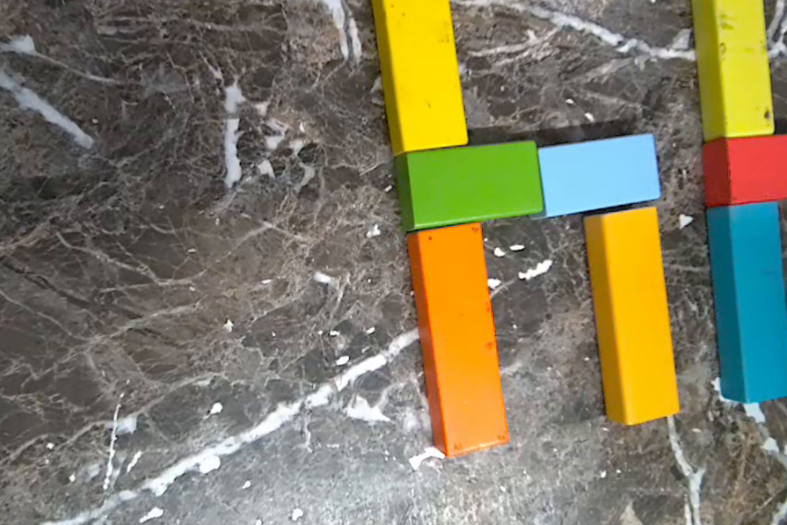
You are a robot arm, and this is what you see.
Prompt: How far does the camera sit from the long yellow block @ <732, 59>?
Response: 28.3 cm

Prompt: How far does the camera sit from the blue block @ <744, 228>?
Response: 28.5 cm

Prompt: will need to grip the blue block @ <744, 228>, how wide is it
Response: 3.4 cm

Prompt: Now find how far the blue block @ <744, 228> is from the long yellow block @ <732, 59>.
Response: 7.6 cm

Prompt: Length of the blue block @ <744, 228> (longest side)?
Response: 8.9 cm

